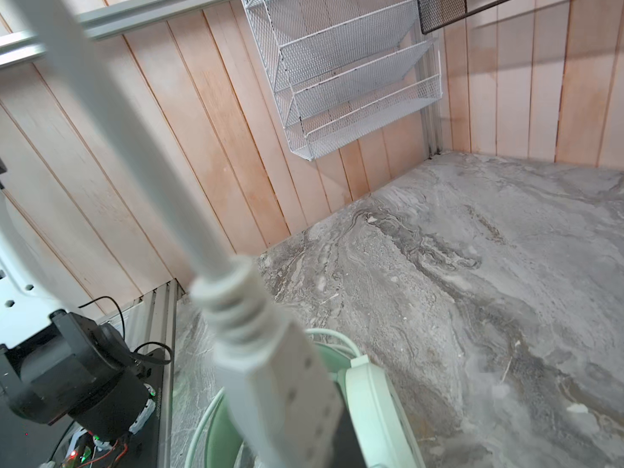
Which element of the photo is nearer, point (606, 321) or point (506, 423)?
point (506, 423)

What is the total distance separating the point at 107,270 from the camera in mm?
592

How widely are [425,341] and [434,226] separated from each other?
217 millimetres

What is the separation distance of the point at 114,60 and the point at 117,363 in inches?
18.63

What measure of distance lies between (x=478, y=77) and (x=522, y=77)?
93 millimetres

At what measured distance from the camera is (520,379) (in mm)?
245

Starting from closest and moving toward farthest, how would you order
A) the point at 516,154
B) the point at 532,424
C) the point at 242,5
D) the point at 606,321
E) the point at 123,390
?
the point at 532,424 → the point at 606,321 → the point at 123,390 → the point at 242,5 → the point at 516,154

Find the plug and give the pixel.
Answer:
(280,383)

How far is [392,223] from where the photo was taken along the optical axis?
52.4 centimetres

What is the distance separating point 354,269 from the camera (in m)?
0.45

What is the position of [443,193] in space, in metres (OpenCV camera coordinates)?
(0.254, -0.073, 0.548)

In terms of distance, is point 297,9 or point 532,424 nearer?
point 532,424

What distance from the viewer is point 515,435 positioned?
21.6 centimetres

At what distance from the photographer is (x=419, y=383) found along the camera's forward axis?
0.27m

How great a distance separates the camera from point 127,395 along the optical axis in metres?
0.33

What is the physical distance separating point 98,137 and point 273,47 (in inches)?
13.95

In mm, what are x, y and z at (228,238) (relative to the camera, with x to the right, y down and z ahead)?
(-193, 9, 666)

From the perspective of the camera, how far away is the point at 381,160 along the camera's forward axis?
2.471 feet
